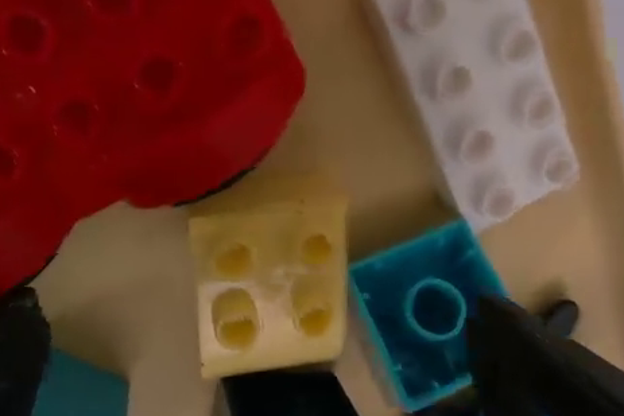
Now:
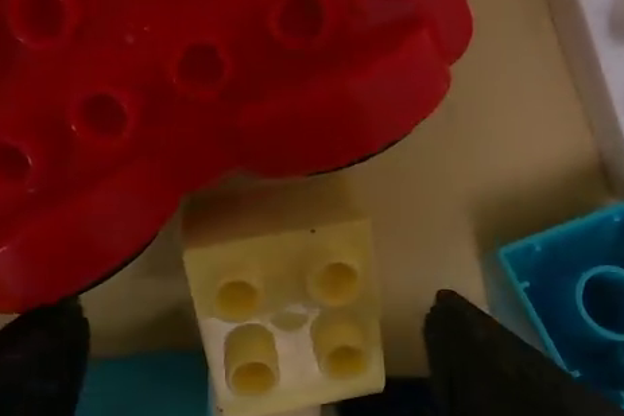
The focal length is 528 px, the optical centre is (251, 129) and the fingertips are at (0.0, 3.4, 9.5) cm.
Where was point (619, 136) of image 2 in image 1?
[440, 171]
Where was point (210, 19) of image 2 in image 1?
[83, 81]
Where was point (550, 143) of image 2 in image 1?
[391, 177]
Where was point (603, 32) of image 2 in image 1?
[420, 88]
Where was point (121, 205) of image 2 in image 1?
[14, 237]
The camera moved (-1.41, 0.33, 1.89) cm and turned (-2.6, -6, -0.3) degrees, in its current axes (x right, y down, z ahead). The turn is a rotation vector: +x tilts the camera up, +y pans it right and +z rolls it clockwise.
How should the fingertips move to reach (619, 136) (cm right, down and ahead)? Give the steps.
Match in image 1: (440, 171)
Lens distortion: small
With the camera's turn undone = (440, 171) rotated by (2.6, 6, 0.3) degrees = (504, 149)
Parallax in x = 504 − 619 = -115 px
Pixels from centre = 504 − 251 = 253 px
Depth = (focal length × move right − pixels from centre × move ahead) ÷ parallax = (528 × (-1.41) − 253 × 1.89) ÷ (-115) = (-744.48 − 478.17) ÷ (-115) = -1222.65 ÷ (-115) = 10.6 cm
Right of the camera = (x − centre x) × depth ÷ focal length = (619 − 251) × 10.6 ÷ 528 = 7.4 cm
Down from the camera = (y − centre y) × depth ÷ focal length = (136 − 129) × 10.6 ÷ 528 = 0.1 cm
From the fingertips = (right, down, depth) − fingertips = (7.4, 0.1, 10.6) − (0.0, 3.4, 9.5) = (7.4, -3.3, 1.1) cm
Is that point where the fingertips would close? no
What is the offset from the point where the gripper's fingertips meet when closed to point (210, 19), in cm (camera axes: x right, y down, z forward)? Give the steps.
Match in image 1: (83, 81)
Lens distortion: small
With the camera's turn undone = (83, 81) rotated by (2.6, 6, 0.3) degrees = (142, 58)
Parallax in x = 142 − 210 = -68 px
Pixels from centre = 142 − 251 = -109 px
Depth = (focal length × move right − pixels from centre × move ahead) ÷ parallax = (528 × (-1.41) − (-109) × 1.89) ÷ (-68) = (-744.48 − (-206.01)) ÷ (-68) = -538.47 ÷ (-68) = 7.9 cm
Right of the camera = (x − centre x) × depth ÷ focal length = (210 − 251) × 7.9 ÷ 528 = -0.6 cm
Down from the camera = (y − centre y) × depth ÷ focal length = (19 − 129) × 7.9 ÷ 528 = -1.6 cm
From the fingertips = (right, down, depth) − fingertips = (-0.6, -1.6, 7.9) − (0.0, 3.4, 9.5) = (-0.6, -5.0, -1.6) cm
Is that point where the fingertips would close? no
